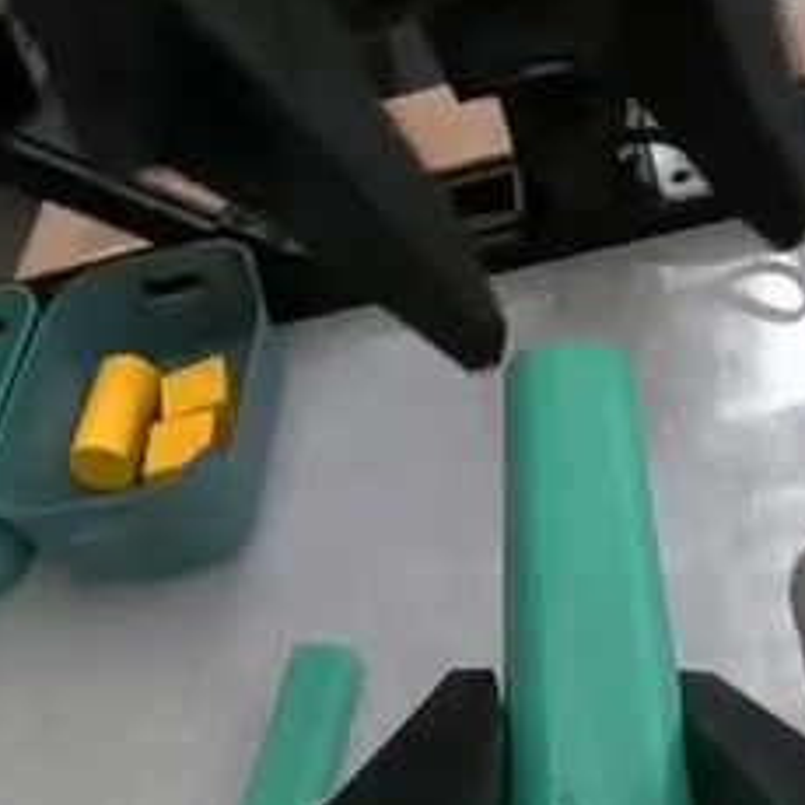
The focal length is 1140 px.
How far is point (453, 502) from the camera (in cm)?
47.1
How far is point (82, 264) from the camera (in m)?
0.671
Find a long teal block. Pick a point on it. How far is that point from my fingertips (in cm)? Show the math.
Where the fingertips would meet: pixel (567, 725), depth: about 10.9 cm
Long teal block: pixel (589, 659), depth: about 9.9 cm
Forward = object depth - fingertip depth = 9.9 - 10.9 = -1.0 cm
Right of the fingertips: about 0.1 cm
Down from the fingertips: about -0.7 cm
Total distance = sqrt(forward^2 + right^2 + down^2) = sqrt((-1.0)^2 + 0.1^2 + (-0.7)^2) = 1.2 cm
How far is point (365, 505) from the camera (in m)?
0.484
